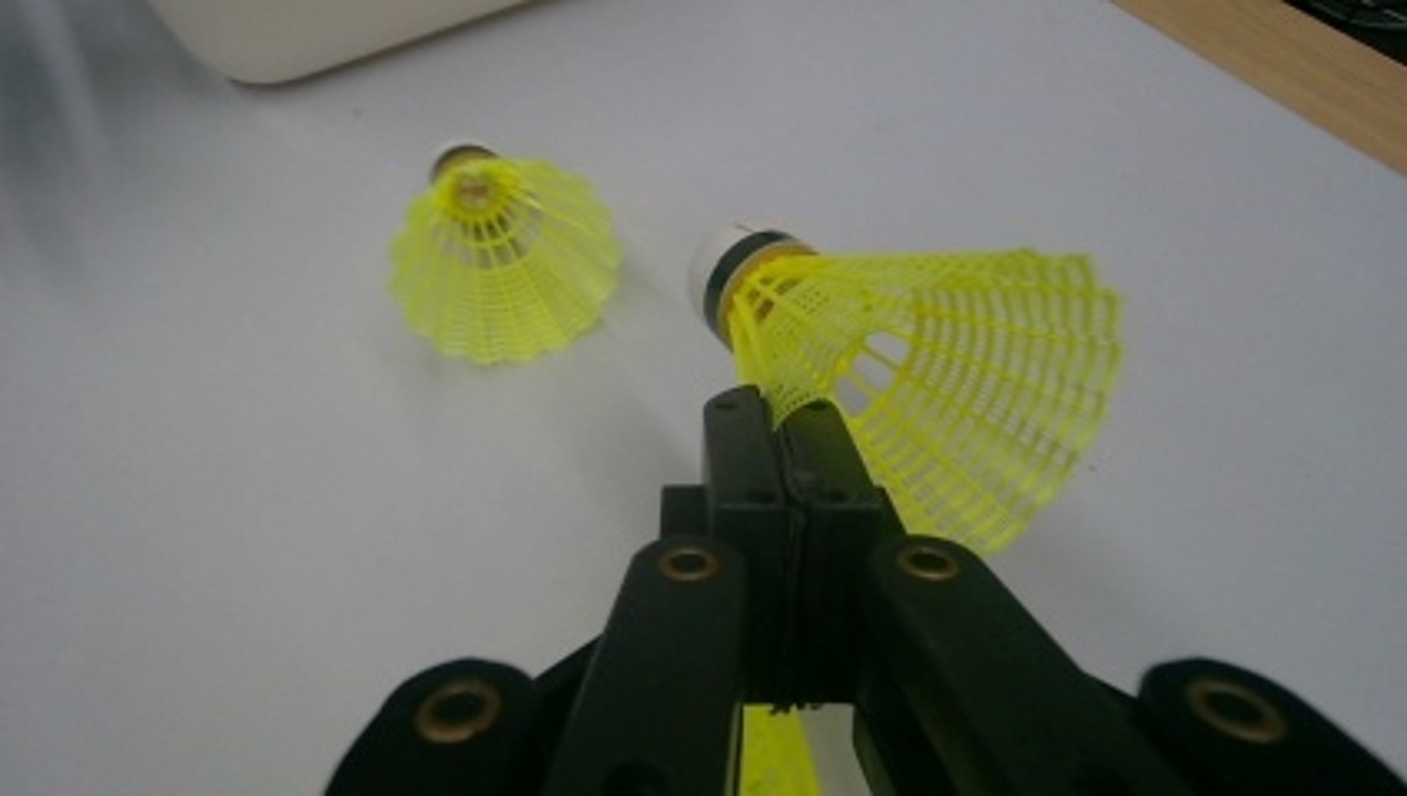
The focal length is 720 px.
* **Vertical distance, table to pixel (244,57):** 1.8 centimeters
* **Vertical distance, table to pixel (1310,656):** 0.0 centimeters
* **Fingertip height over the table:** 8.8 centimeters
